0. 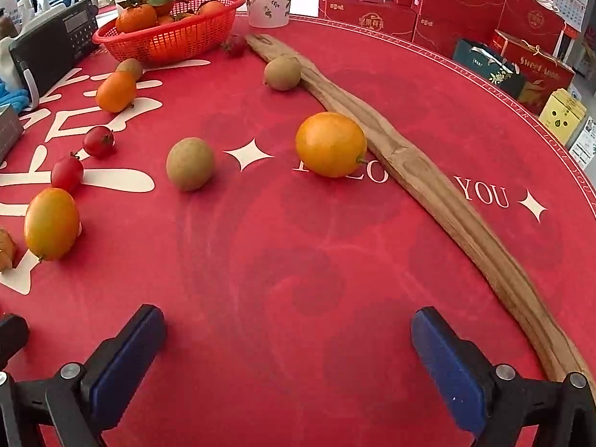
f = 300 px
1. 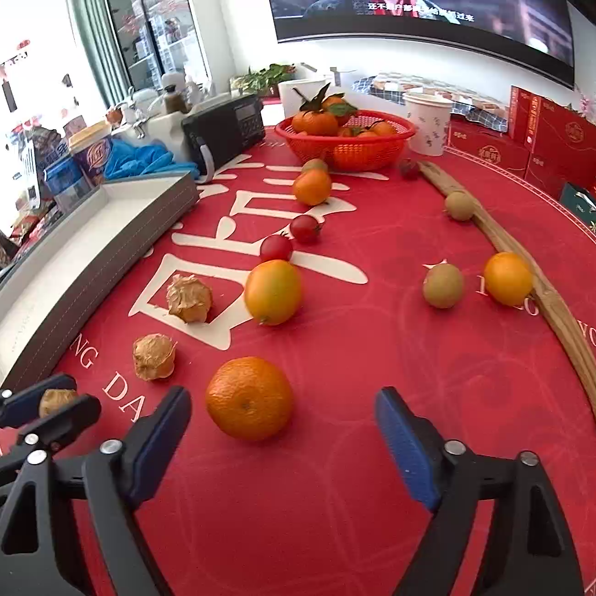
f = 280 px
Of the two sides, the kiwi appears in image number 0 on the left.
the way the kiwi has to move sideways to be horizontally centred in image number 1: left.
